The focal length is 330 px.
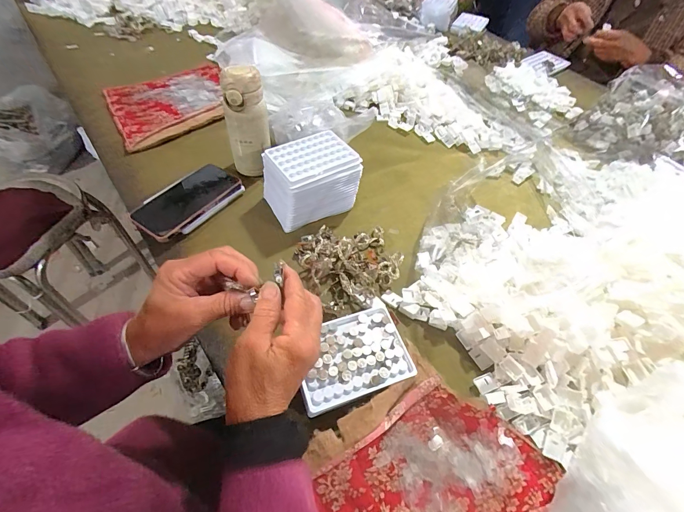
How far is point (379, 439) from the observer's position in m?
0.366

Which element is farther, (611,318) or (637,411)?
(611,318)

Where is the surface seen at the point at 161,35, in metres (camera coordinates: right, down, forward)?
(-0.532, -0.650, 0.984)

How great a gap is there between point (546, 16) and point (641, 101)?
2.201ft

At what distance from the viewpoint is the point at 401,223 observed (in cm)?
58.4

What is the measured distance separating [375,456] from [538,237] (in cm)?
44.4

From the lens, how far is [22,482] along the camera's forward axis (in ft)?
0.717

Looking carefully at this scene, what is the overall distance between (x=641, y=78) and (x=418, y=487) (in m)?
0.972

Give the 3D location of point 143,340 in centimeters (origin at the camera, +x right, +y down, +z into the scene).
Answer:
(-18.2, 7.7, 30.6)

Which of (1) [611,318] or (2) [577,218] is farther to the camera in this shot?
(2) [577,218]

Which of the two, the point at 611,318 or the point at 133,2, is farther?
the point at 133,2

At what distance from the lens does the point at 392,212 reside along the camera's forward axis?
595mm

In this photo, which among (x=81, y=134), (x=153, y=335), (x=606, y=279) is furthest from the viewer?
(x=81, y=134)

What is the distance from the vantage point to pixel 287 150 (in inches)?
20.60

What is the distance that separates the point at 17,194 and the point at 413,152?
1.076 m

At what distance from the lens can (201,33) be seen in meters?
0.974

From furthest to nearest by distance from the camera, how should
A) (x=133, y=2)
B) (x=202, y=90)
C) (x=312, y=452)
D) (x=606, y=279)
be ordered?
(x=133, y=2), (x=202, y=90), (x=606, y=279), (x=312, y=452)

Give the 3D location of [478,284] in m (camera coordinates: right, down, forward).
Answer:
(0.193, 0.041, 0.472)

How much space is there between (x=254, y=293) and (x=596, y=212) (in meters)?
0.643

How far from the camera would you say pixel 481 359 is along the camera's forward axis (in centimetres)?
43.6

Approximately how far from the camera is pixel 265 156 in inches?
20.22

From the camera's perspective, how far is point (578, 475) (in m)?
0.305

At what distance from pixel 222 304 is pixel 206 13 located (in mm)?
1162
